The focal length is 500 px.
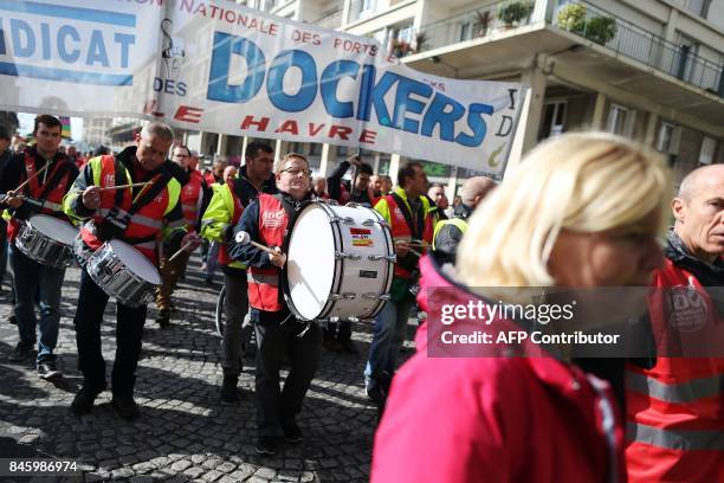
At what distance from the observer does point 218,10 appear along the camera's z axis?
4.32 meters

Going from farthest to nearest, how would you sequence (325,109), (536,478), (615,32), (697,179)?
(615,32)
(325,109)
(697,179)
(536,478)

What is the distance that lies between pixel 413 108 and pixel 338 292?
3130 mm

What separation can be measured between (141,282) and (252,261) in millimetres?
692

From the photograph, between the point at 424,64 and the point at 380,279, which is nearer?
the point at 380,279

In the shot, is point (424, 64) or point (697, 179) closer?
point (697, 179)

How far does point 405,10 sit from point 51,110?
16.4m

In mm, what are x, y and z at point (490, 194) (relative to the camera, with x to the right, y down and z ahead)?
(277, -101, 1088)

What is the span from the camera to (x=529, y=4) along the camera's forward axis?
42.3 ft

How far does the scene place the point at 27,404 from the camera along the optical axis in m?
3.47

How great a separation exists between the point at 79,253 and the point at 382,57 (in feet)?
11.2

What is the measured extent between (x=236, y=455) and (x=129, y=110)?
9.06ft

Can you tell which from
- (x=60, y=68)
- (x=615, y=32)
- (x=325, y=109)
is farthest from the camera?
(x=615, y=32)

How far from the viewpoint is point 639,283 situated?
1026 millimetres

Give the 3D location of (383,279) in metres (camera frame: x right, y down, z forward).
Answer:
(0.14, 0.25, 3.25)

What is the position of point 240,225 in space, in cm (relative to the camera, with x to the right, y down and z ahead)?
(-85, -11, 353)

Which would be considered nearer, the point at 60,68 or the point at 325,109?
the point at 60,68

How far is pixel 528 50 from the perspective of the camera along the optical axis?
516 inches

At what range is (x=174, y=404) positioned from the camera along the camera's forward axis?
12.3 feet

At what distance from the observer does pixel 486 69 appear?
14.6 m

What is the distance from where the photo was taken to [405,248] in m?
4.14

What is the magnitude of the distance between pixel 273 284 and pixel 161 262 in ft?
3.51

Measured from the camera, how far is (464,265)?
1.04m
